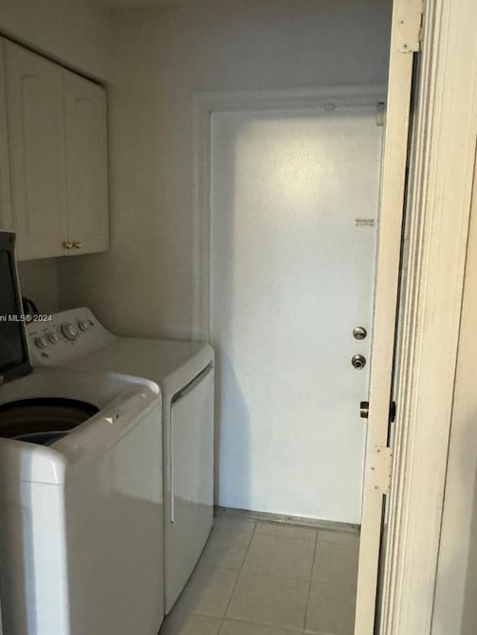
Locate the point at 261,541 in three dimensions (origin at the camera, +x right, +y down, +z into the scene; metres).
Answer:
(0.11, 1.09, 2.60)

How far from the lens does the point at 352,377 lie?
2578 millimetres

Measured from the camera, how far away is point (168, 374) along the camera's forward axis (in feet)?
6.40

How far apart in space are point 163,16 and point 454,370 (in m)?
2.28

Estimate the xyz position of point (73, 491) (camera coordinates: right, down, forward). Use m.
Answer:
(-0.41, 0.43, 1.31)

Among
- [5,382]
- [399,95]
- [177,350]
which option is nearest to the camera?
[399,95]

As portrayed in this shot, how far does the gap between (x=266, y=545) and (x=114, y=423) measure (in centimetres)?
143

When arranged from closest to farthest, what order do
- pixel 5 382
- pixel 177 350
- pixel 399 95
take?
pixel 399 95, pixel 5 382, pixel 177 350

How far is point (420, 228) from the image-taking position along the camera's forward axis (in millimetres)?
861

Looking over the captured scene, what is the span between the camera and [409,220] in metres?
0.94

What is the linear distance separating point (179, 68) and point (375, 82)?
0.89 m

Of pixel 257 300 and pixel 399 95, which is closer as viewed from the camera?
pixel 399 95

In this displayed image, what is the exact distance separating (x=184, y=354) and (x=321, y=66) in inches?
55.3

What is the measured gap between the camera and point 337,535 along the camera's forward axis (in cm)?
266

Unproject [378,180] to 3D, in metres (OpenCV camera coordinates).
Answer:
(0.63, -0.61, 2.40)

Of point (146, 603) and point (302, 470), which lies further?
point (302, 470)

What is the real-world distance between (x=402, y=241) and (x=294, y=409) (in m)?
1.75

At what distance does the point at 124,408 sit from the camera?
157 cm

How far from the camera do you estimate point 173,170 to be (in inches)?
101

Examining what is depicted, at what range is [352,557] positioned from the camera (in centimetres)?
248

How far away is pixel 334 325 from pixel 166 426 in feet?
3.37

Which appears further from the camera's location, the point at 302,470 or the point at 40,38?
the point at 302,470

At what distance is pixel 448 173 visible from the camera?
0.81 m
